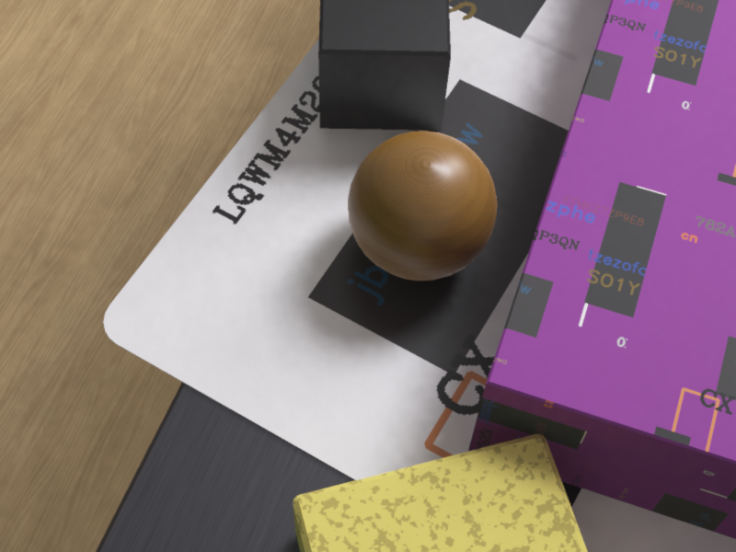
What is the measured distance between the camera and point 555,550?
392mm

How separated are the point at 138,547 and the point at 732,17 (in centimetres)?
29.8

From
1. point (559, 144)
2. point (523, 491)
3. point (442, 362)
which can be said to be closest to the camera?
point (523, 491)

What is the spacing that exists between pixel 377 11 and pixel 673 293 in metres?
0.164

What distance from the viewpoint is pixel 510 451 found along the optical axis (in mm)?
408

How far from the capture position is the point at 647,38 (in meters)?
0.467

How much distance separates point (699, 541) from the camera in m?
0.435

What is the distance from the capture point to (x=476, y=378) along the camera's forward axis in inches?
18.27

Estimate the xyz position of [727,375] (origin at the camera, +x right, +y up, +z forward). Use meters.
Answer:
(0.117, -0.032, 0.399)

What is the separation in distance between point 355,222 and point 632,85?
11.5 centimetres

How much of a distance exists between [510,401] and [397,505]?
5.0 cm

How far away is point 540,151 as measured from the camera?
1.691ft

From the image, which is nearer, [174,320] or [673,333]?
[673,333]

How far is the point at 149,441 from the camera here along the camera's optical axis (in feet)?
3.728

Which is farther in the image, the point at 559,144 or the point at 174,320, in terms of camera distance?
the point at 559,144

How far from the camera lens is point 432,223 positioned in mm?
440

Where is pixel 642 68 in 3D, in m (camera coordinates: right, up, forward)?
(0.103, 0.078, 0.460)

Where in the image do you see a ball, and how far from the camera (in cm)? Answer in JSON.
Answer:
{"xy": [422, 205], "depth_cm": 43.9}
